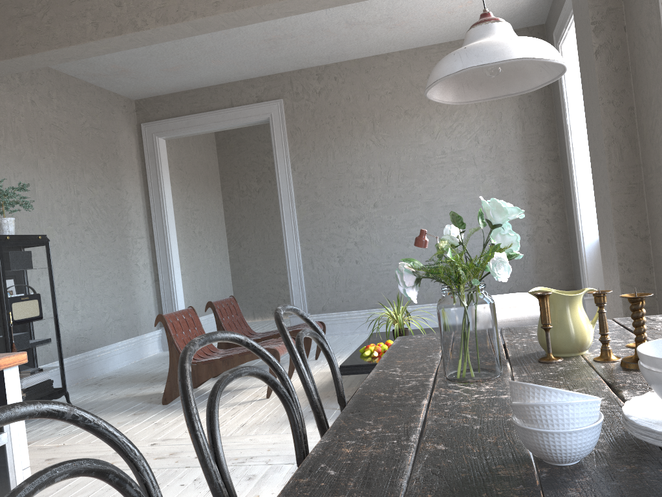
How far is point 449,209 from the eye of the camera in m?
6.70

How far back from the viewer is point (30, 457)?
11.6 ft

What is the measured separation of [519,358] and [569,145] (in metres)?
4.68

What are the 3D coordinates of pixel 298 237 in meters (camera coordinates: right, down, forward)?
(-0.70, -0.13, 7.09)

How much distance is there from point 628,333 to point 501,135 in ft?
17.2

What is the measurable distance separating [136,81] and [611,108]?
5407mm

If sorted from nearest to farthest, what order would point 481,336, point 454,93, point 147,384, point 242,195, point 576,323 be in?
point 481,336, point 576,323, point 454,93, point 147,384, point 242,195

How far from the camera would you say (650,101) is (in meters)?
3.18

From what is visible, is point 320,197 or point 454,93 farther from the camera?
point 320,197

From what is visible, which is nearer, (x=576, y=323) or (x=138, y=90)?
(x=576, y=323)

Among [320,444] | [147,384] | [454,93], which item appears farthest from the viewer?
[147,384]

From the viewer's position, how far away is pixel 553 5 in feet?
19.0

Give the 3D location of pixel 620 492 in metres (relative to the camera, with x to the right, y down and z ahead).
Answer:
(0.32, 0.29, 0.69)

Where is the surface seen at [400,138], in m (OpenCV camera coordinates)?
(0.53, -1.30, 6.79)

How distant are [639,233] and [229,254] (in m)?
7.42

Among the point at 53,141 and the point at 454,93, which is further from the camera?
the point at 53,141

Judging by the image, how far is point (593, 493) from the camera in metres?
0.70

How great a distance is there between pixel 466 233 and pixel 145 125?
4330 millimetres

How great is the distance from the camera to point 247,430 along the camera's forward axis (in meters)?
3.59

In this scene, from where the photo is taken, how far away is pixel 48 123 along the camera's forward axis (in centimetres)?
590

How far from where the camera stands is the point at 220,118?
7.23 metres

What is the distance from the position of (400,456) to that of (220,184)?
9.32 meters

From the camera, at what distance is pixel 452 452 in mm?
882
